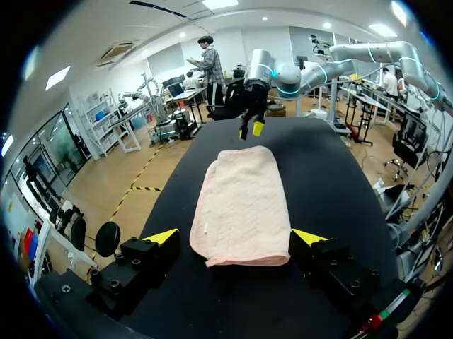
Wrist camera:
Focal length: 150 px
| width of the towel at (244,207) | 22.2cm |
